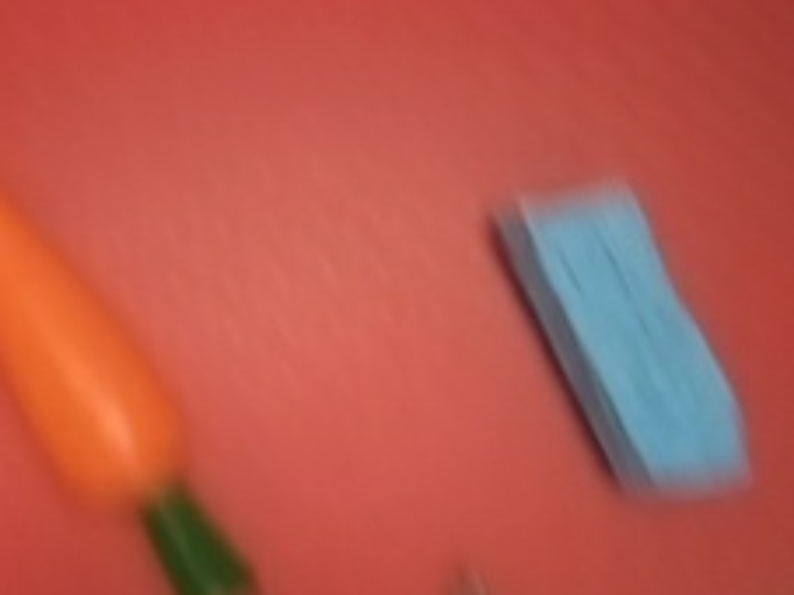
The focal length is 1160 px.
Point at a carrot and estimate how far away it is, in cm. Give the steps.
Location: (50, 344)
Opposite edges: (15, 394), (127, 329)
Span in pixels = sqrt((127 - 15)^2 + (394 - 329)^2) = 129 px
True span: about 2.8 cm
Distance = focal length * true span / span in pixels = 1160 * 2.8 / 129 = 25.2 cm
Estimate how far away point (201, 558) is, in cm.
25.4
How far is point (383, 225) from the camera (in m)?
0.263
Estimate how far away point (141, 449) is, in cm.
24.8
